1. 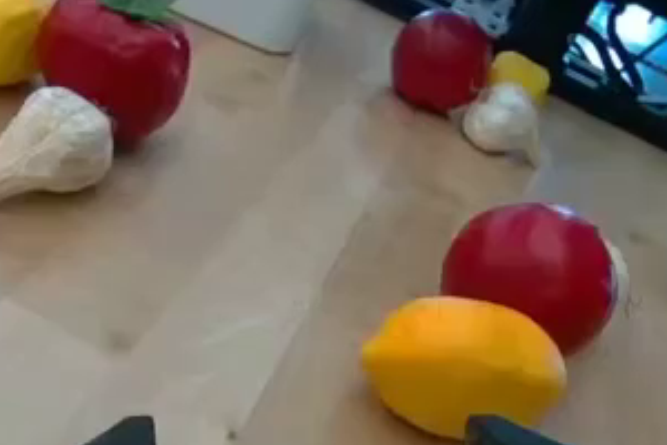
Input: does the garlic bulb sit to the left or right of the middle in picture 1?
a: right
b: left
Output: b
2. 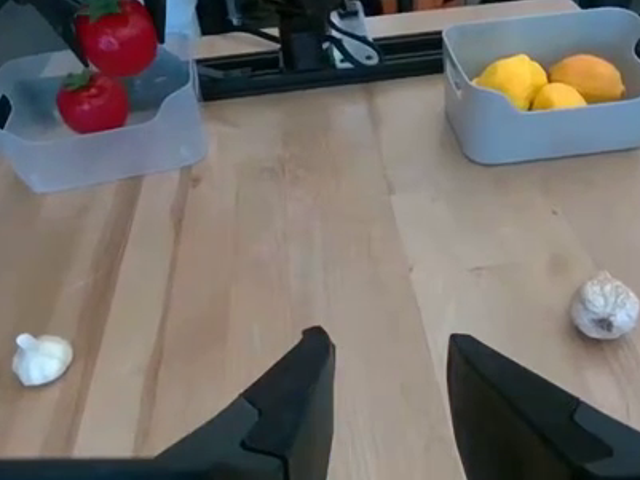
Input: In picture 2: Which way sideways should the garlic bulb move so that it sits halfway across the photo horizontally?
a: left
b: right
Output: a
